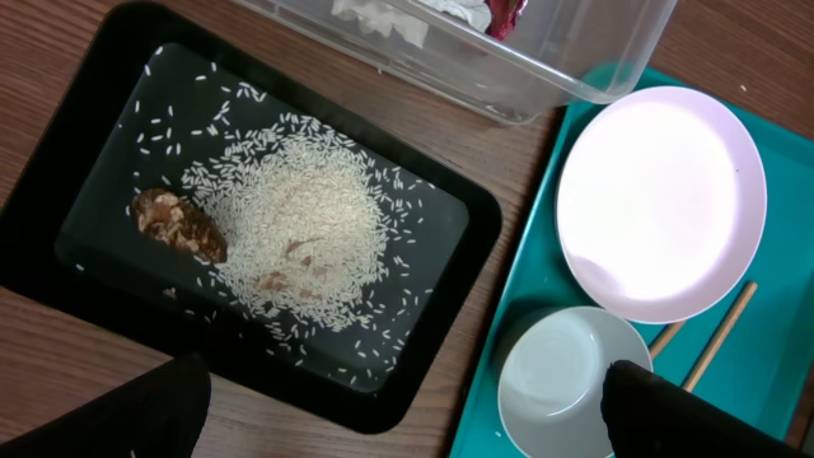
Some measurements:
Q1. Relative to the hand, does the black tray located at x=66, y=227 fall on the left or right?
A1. Going by the photo, left.

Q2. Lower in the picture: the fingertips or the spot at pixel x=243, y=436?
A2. In the picture, the spot at pixel x=243, y=436 appears lower than the fingertips.

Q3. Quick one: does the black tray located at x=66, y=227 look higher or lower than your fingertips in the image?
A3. In the image, the black tray located at x=66, y=227 appears higher than the fingertips.

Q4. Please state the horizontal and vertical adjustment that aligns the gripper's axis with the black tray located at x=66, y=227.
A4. It's 8.8 inches to the left and 1.8 inches down.

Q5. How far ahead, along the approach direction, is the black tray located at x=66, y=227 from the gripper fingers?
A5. 6.7 inches along the approach axis.

